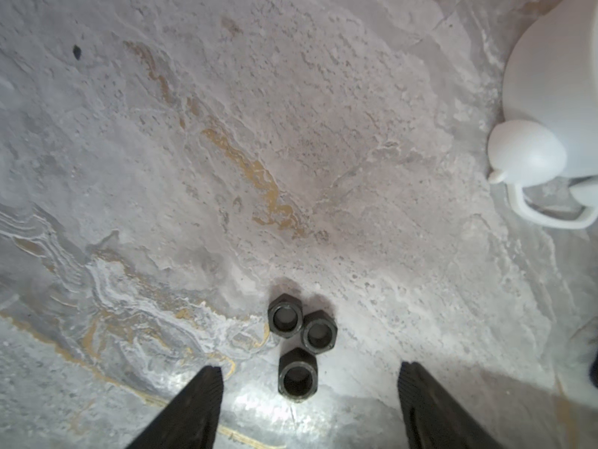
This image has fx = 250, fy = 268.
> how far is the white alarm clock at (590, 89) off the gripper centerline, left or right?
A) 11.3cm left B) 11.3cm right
B
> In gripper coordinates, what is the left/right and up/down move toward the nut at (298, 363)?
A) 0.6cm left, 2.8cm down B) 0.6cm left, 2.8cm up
A
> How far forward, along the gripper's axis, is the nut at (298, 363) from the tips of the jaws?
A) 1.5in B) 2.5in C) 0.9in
C
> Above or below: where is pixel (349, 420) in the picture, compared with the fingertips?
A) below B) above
A
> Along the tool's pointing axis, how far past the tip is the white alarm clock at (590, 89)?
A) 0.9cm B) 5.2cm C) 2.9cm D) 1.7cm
B
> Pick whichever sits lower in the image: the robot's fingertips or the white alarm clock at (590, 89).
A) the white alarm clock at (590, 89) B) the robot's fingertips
B
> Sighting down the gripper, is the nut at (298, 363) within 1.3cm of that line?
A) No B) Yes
A
